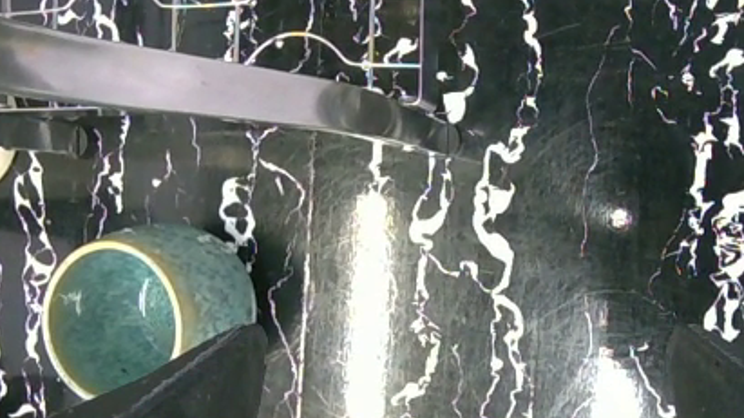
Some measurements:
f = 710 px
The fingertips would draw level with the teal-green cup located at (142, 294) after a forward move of 19.2 centimetres.
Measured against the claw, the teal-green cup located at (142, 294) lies left.
